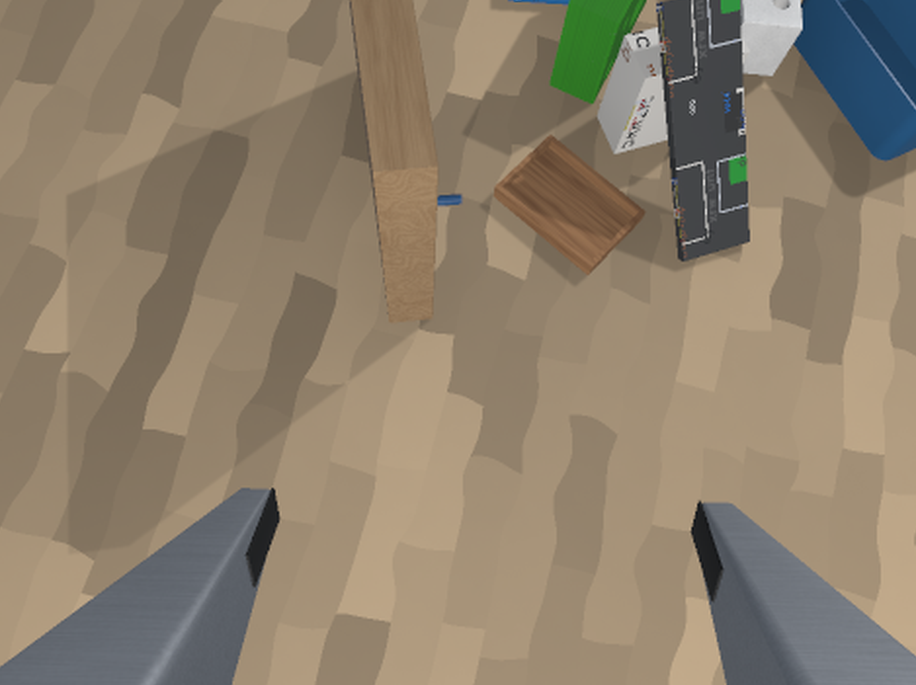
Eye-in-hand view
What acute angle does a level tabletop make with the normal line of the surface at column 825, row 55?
0°.
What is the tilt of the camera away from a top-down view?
21°.
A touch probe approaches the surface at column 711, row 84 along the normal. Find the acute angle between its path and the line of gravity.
40°.
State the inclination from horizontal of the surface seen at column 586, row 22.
89°.
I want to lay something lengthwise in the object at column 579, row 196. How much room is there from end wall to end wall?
0.07 m.
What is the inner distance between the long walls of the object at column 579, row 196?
0.05 m.
